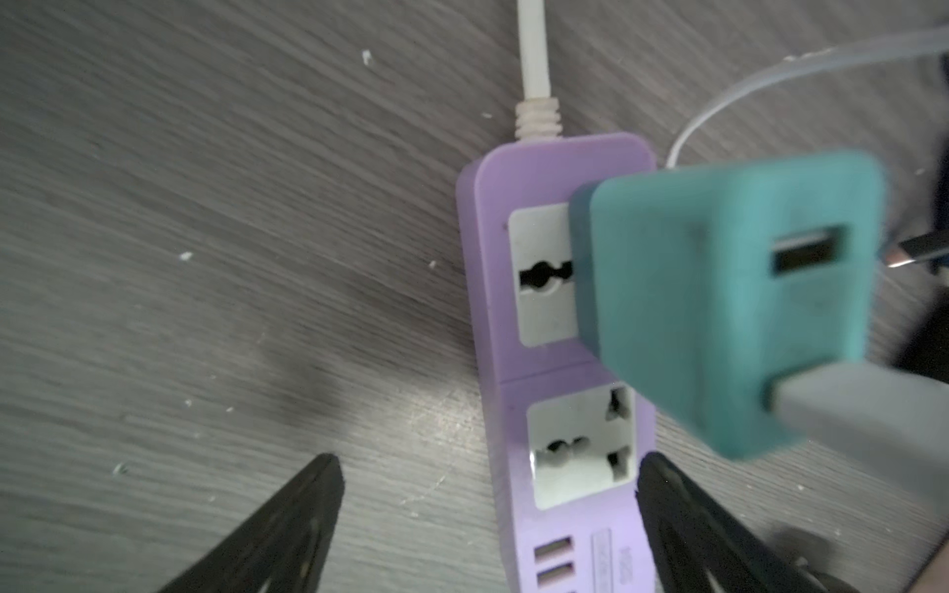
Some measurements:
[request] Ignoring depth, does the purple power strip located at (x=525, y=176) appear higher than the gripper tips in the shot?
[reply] yes
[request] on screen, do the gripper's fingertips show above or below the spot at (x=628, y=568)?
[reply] above
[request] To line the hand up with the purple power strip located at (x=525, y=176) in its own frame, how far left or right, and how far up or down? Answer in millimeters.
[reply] 10 millimeters to the right, 74 millimeters up
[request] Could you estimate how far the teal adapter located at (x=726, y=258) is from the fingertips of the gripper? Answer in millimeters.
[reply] 82 millimeters
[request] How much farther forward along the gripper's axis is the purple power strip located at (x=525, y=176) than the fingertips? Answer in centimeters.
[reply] 2 centimeters
